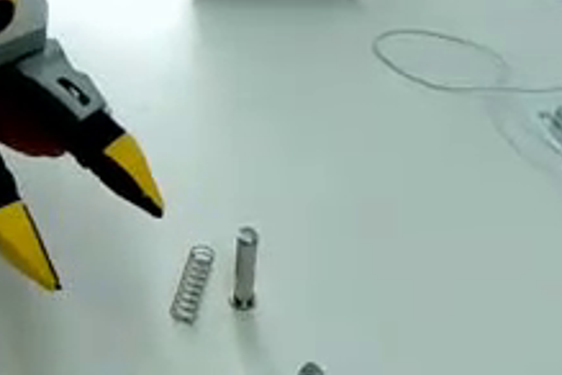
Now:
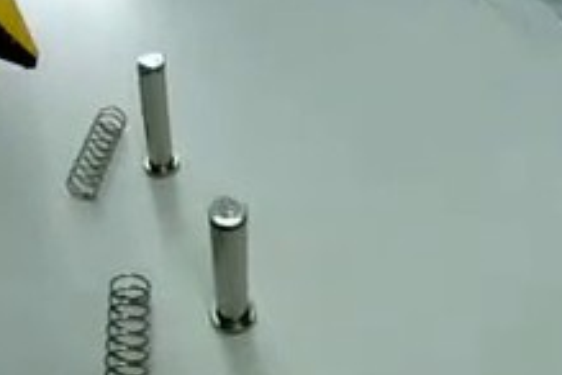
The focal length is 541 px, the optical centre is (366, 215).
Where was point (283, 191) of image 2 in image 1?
[335, 330]
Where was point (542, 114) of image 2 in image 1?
[542, 266]
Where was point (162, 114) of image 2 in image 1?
[250, 268]
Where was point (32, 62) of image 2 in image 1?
[158, 214]
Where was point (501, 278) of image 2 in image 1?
out of view
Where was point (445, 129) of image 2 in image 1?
[461, 281]
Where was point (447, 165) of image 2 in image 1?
[460, 314]
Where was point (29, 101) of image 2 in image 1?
[127, 219]
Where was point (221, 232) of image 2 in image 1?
out of view
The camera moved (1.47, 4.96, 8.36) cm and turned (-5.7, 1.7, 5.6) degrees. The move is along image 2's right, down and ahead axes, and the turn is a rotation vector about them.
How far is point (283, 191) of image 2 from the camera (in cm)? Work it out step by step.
In image 1: (335, 330)
Lens distortion: small
Corrected for the turn = (335, 330) rotated by (5.7, -1.7, -5.6) degrees = (328, 278)
Parallax in y = 278 - 191 = 87 px
Pixels from centre = 278 - 215 = 63 px
Depth = (focal length * move down - pixels from centre * move ahead) / parallax = (541 * 4.96 - 63 * 8.36) / 87 = (2683.36 - 526.68) / 87 = 2156.68 / 87 = 24.8 cm
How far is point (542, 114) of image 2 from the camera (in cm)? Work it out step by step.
In image 1: (542, 266)
Lens distortion: too large to triangulate
Depth ~ 32.3 cm
